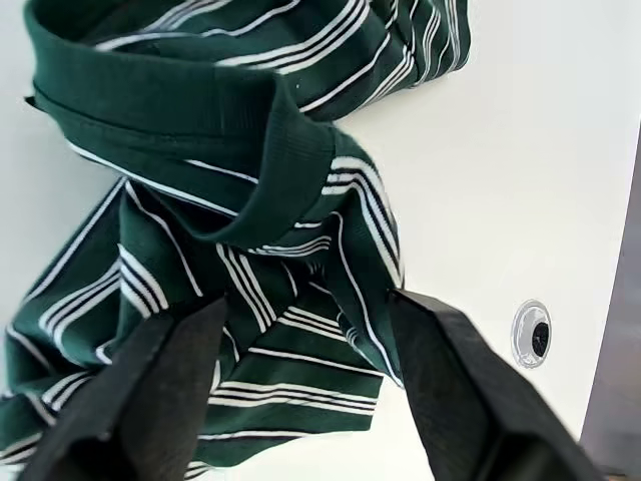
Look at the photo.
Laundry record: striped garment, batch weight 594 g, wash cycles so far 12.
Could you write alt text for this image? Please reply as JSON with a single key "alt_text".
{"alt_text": "A crumpled dark green garment with white stripes on a white surface, with two black gripper fingers in front of it."}

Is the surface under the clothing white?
Yes, it's white.

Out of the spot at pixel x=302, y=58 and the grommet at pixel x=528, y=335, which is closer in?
the spot at pixel x=302, y=58

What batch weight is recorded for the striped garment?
594 g

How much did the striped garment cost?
Can't tell from the photo.

